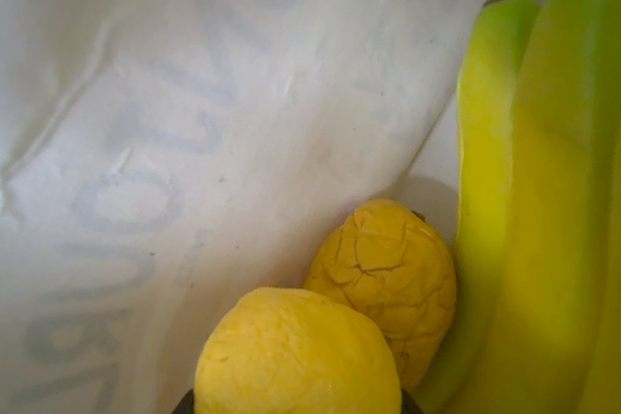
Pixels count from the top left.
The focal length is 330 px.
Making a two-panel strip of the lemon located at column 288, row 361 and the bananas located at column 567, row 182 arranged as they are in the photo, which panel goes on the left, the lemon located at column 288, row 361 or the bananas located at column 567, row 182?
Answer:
The lemon.
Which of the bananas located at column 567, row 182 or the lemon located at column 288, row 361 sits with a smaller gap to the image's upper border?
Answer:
The bananas.
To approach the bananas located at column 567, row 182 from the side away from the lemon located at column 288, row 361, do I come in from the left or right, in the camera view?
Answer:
Right.
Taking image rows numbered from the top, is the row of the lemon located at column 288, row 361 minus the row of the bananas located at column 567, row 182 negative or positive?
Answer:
Positive.
